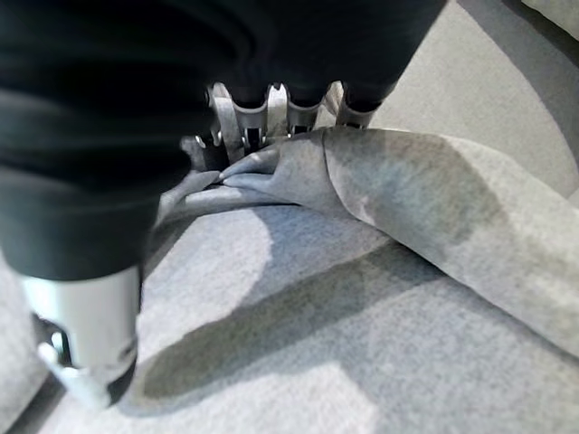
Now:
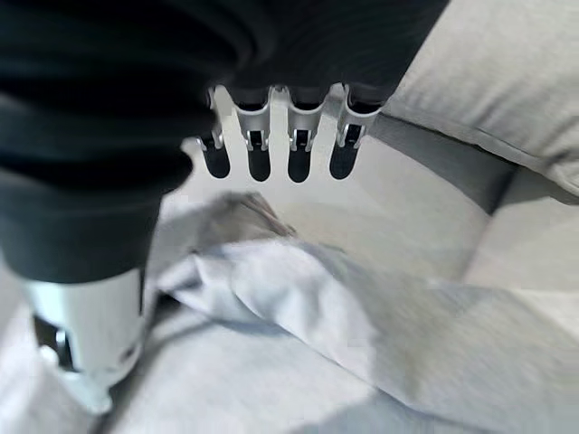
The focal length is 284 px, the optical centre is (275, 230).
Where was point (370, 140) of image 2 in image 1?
[482, 38]
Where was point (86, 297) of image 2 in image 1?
on the gripper
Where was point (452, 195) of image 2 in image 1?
[557, 138]
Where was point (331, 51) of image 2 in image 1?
on the gripper
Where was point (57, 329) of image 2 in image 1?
on the gripper
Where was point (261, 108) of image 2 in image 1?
on the gripper
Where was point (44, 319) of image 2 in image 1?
on the gripper
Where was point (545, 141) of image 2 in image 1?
out of view
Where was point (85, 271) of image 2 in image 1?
on the gripper
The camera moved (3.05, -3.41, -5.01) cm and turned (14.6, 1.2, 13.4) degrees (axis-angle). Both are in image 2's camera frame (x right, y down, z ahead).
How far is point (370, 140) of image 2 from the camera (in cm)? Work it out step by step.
Same point in image 1: (482, 38)
Lens distortion: small
With the camera's turn undone = (482, 38) rotated by (-14.6, -1.2, -13.4) degrees = (411, 97)
Parallax in y = 97 - 140 = -43 px
Pixels from centre = 97 - 230 = -133 px
Depth = (focal length * move down - pixels from centre * move ahead) / parallax = (284 * (-3.41) - (-133) * (-5.01)) / (-43) = (-968.44 - 666.33) / (-43) = -1634.77 / (-43) = 38.0 cm
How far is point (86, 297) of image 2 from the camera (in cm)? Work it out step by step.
Same point in image 1: it moves with the camera, so can't triangulate
Depth by eye ≈ 6.2 cm
